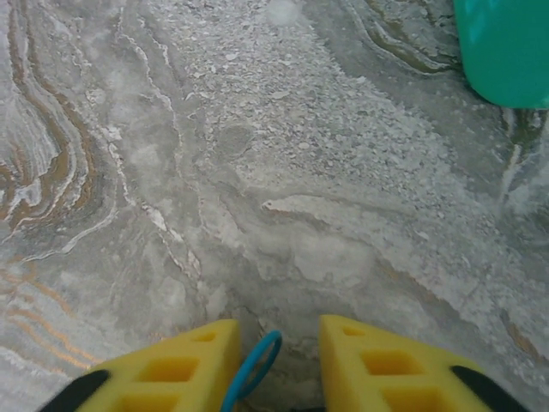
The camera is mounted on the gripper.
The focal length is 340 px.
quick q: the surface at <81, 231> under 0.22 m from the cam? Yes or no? Yes
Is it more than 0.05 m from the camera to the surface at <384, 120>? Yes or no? Yes
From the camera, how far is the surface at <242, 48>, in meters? 0.12 m
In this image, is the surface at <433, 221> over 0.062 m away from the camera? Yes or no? Yes
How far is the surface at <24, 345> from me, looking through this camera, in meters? 0.10 m
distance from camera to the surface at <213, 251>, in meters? 0.10 m
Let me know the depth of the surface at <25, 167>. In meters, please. 0.11 m
